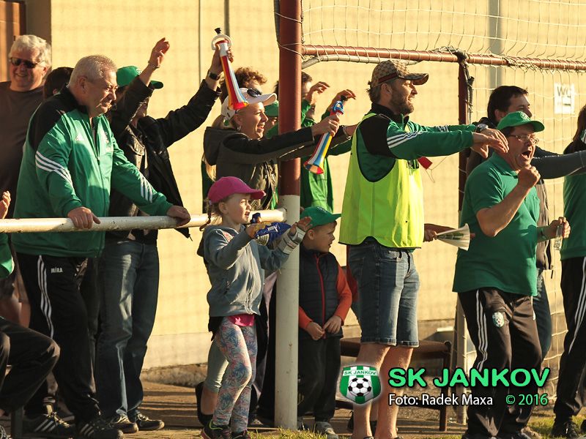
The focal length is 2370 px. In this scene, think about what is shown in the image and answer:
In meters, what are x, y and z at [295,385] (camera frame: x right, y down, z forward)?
(0.01, 0.92, 13.20)

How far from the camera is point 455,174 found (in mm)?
21828

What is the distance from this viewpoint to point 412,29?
20422 mm

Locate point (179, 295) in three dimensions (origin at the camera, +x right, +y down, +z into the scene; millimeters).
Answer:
(-847, 567, 17766)

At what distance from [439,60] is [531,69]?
65.1 inches

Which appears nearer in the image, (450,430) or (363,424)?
(363,424)

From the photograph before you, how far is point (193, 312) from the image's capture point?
17.9 meters

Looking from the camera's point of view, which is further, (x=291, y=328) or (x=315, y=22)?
(x=315, y=22)

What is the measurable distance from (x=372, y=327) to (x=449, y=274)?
9.66 meters

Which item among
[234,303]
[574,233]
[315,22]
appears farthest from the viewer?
[315,22]

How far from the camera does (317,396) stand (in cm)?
1384

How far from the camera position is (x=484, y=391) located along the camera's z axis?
12.6 m

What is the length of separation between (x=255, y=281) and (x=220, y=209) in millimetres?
402

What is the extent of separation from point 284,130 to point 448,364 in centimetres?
290

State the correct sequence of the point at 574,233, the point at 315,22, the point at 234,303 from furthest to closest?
1. the point at 315,22
2. the point at 574,233
3. the point at 234,303

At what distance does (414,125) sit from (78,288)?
2256 millimetres

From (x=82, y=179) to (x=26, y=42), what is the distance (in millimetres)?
2485

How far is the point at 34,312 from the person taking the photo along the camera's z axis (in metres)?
11.4

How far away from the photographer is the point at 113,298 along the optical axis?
1227 centimetres

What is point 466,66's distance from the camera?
15742mm

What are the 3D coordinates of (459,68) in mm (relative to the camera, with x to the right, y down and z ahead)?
(1101, -999, 15687)

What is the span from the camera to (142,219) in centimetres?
1134

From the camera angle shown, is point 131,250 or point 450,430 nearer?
point 131,250
